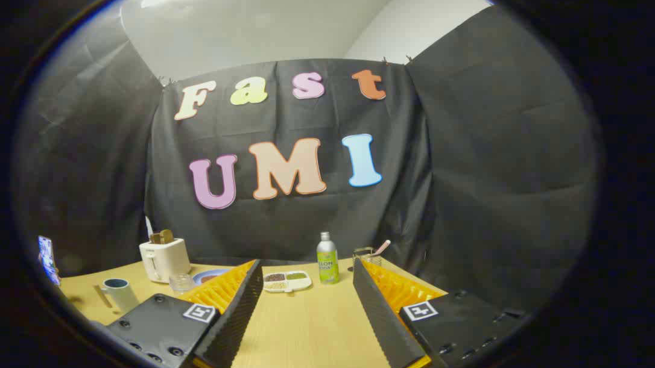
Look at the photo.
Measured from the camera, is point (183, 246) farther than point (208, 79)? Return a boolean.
False
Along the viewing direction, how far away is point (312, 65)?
About 111.0 cm.
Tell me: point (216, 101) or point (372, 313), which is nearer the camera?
Point (372, 313).
